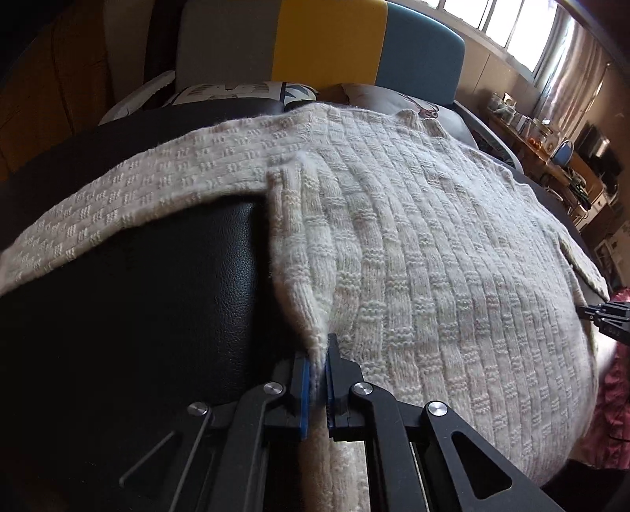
The range from the camera to the point at (488, 185) is 26 centimeters.
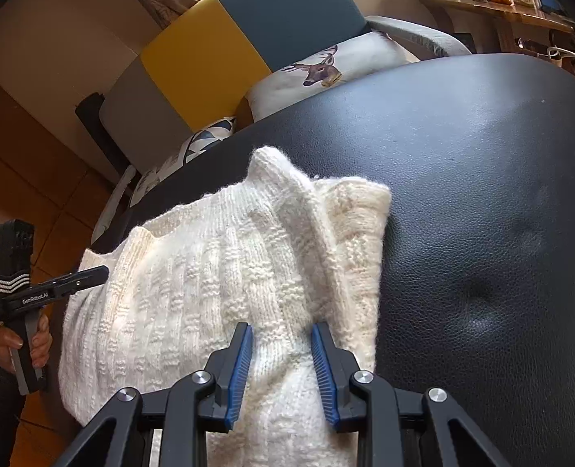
The range from the camera to the point at (99, 131) is 90 centimeters.
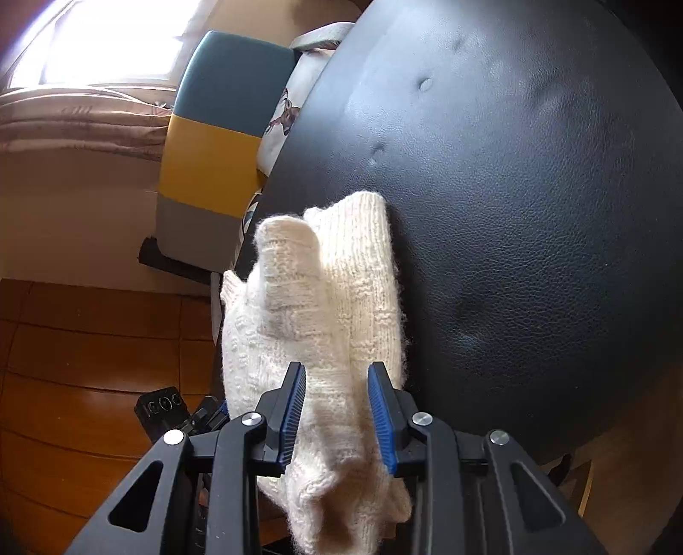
The range from the camera to the point at (261, 90) is 72 centimeters.
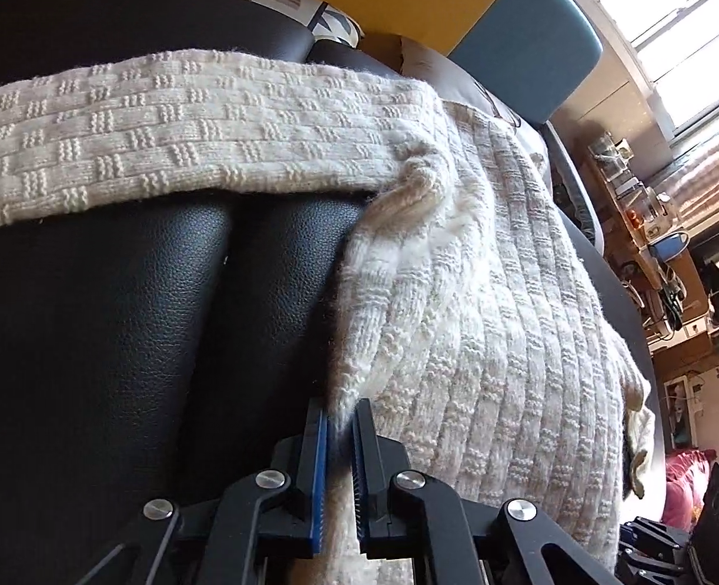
The range from the camera to the point at (497, 70) is 78 centimeters.
